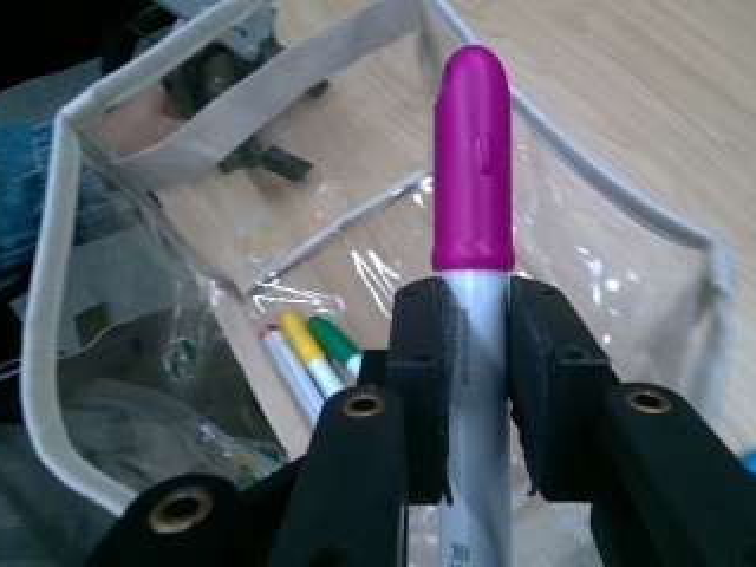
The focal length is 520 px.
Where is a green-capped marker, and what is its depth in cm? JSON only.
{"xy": [343, 350], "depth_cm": 35.4}
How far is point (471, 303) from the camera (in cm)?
10.8
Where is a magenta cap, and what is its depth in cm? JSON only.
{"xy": [471, 237], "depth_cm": 11.1}
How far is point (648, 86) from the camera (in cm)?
45.0
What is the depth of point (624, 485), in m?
0.068
